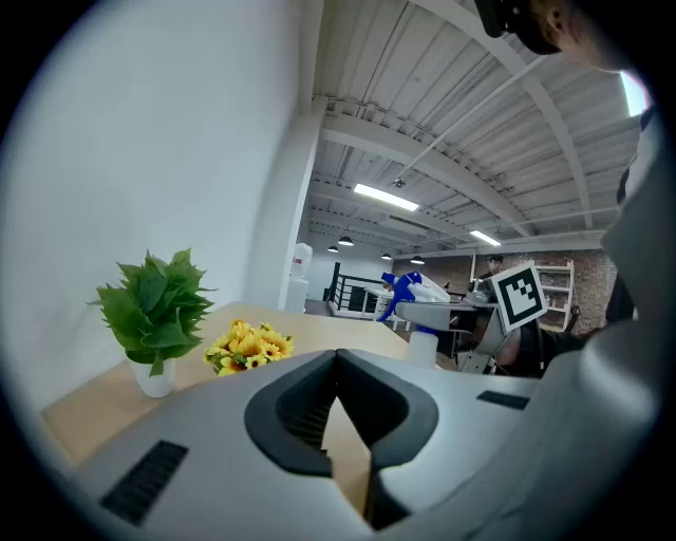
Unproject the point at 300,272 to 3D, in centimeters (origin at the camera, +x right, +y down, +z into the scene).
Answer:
(-46.1, 2.5, 188.5)

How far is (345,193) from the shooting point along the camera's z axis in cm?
325.4

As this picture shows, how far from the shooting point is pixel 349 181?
288.7cm

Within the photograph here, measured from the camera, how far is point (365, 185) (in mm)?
2194

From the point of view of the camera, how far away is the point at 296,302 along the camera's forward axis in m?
1.825

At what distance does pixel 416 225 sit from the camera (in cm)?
390.0

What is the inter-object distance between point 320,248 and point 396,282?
13.217 ft

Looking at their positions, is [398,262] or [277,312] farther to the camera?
[398,262]

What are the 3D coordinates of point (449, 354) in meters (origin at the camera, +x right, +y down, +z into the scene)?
(0.171, 0.131, 0.201)

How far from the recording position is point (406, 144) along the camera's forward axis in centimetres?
163.6

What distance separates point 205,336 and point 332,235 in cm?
396.3

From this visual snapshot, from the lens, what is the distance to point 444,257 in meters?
4.205

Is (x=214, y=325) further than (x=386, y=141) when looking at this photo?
No

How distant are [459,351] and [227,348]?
41.9cm

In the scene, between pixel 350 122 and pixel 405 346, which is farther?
pixel 350 122

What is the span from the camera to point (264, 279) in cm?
118.2

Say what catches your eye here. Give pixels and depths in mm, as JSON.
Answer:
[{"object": "spray bottle", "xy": [411, 291], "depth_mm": 234}]

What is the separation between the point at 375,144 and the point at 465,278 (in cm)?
416.8
